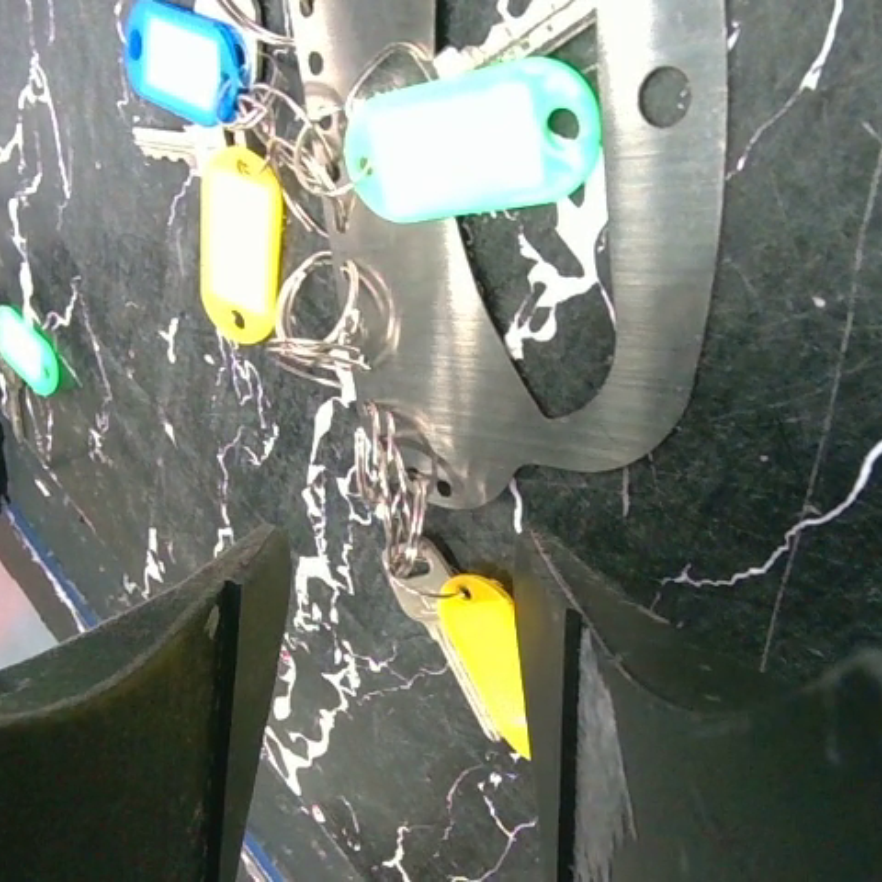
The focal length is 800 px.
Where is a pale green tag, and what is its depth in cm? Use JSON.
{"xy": [473, 138], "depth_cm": 13.1}
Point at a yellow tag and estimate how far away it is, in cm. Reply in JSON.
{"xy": [239, 241], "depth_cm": 18.9}
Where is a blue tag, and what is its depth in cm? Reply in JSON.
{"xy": [180, 61], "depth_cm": 18.2}
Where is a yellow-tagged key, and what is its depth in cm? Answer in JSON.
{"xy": [486, 651], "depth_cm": 17.5}
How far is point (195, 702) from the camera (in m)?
0.090
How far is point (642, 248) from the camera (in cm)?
12.4
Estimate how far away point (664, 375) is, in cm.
13.0
